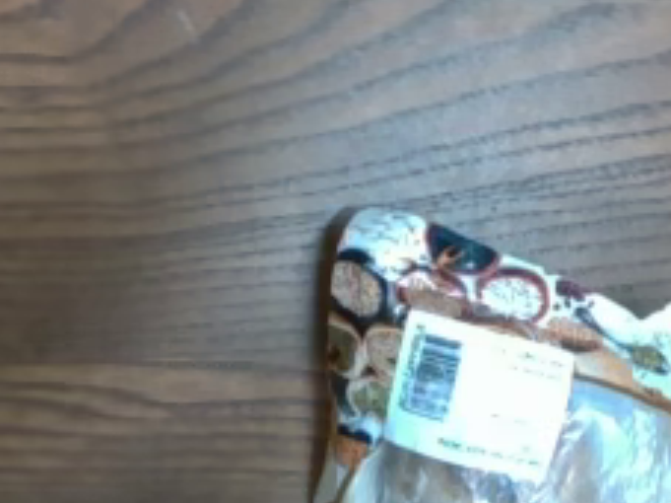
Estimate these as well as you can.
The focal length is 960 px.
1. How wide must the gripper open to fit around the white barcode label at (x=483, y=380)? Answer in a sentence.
The white barcode label at (x=483, y=380) measures 0.048 metres across.
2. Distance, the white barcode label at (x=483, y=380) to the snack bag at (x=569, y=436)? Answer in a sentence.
The estimated distance from the snack bag at (x=569, y=436) to the white barcode label at (x=483, y=380) is 0.029 metres.
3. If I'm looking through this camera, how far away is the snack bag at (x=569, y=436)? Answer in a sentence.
In camera coordinates, the snack bag at (x=569, y=436) has a depth of 0.271 metres.
